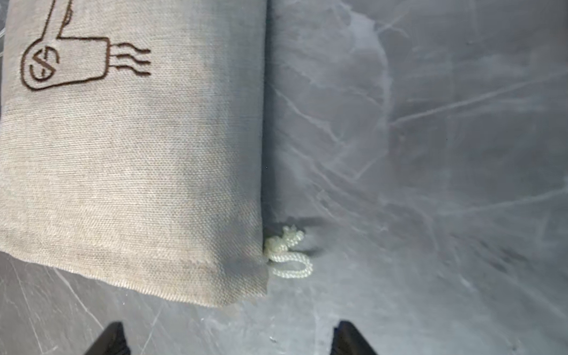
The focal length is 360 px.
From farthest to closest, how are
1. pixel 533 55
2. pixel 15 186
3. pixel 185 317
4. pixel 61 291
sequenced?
pixel 61 291, pixel 185 317, pixel 15 186, pixel 533 55

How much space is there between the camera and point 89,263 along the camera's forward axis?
0.162 m

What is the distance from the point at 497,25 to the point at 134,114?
153 millimetres

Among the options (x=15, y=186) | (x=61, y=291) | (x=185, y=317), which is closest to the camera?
(x=15, y=186)

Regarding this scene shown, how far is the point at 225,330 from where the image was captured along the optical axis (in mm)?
200

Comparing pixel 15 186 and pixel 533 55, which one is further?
pixel 15 186

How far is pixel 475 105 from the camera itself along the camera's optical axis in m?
0.155

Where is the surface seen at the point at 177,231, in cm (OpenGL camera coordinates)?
(-4.6, -2.1, -15.1)

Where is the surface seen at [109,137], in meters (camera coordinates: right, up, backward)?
(-0.080, 0.017, -0.153)

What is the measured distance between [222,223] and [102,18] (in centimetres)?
10.7

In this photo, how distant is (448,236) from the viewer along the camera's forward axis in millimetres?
159

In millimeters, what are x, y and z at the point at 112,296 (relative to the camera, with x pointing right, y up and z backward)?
(-116, -74, -235)

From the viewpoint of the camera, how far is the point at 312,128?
18.1 cm

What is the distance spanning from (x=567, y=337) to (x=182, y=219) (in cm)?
14.2

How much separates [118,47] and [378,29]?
120 millimetres

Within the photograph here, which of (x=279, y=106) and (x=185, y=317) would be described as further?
(x=185, y=317)

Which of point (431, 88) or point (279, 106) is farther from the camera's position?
point (279, 106)

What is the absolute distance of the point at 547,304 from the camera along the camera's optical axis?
148 millimetres

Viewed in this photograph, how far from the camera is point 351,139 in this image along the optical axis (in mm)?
174

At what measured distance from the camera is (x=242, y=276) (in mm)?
161

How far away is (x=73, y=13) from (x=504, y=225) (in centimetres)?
20.5

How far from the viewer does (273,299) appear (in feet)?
0.621

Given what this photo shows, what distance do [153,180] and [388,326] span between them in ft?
0.380
